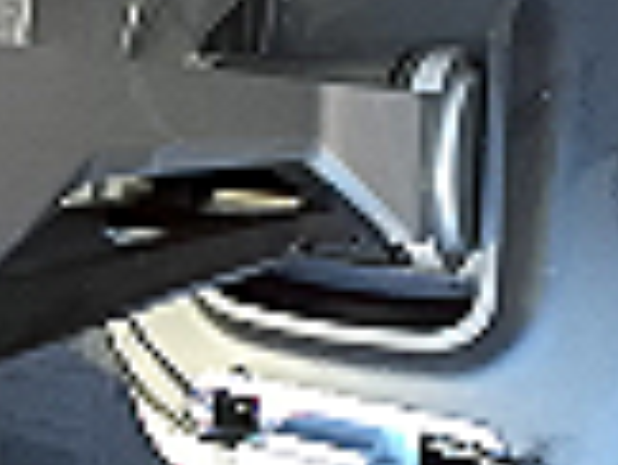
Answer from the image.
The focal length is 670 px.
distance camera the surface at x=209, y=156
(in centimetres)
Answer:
Approx. 20.9 cm
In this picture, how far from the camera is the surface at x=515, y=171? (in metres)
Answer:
Approx. 0.397 m
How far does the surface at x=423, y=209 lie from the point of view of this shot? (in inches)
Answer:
Approx. 13.1 in
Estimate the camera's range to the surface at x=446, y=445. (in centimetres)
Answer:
Approx. 42.5 cm
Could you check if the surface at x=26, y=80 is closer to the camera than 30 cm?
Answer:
Yes
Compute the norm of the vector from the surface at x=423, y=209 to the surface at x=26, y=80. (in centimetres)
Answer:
Approx. 21.8 cm
